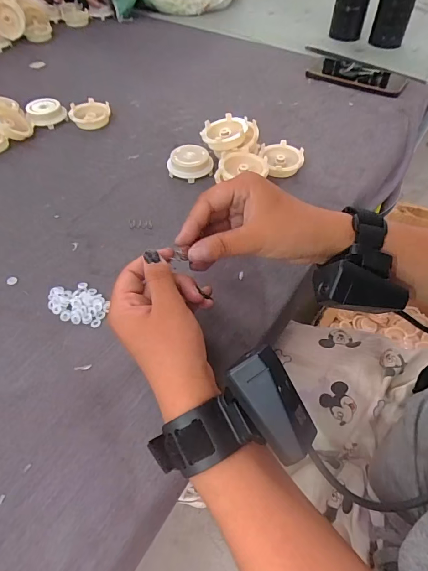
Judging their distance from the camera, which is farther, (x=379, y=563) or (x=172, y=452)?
(x=379, y=563)

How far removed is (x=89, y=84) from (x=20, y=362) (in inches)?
19.95

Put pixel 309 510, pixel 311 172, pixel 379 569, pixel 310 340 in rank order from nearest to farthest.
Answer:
1. pixel 309 510
2. pixel 379 569
3. pixel 310 340
4. pixel 311 172

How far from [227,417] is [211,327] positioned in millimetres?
106

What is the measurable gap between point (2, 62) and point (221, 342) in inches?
27.20

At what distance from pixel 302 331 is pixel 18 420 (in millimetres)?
302

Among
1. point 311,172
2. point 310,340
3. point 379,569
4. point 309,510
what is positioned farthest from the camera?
point 311,172

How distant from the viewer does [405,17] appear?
0.731 metres

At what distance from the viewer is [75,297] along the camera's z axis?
34.1cm

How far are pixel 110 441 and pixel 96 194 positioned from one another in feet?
0.990

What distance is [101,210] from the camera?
43.0 centimetres

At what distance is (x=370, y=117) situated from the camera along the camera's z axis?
564mm

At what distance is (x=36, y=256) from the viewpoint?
382 millimetres

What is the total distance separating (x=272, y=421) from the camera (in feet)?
0.706

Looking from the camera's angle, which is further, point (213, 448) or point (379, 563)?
point (379, 563)

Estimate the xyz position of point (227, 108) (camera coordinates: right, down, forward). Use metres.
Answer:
(0.023, -0.285, 0.592)

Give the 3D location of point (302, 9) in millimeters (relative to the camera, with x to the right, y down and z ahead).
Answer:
(209, -644, 862)

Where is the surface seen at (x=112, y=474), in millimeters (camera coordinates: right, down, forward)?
(-71, 133, 247)

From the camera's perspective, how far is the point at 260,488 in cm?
21.0

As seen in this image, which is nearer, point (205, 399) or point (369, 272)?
point (205, 399)

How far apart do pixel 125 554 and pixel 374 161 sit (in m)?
0.515

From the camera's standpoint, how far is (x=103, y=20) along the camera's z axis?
0.820m

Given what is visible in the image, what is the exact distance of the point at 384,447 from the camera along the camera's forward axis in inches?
12.34
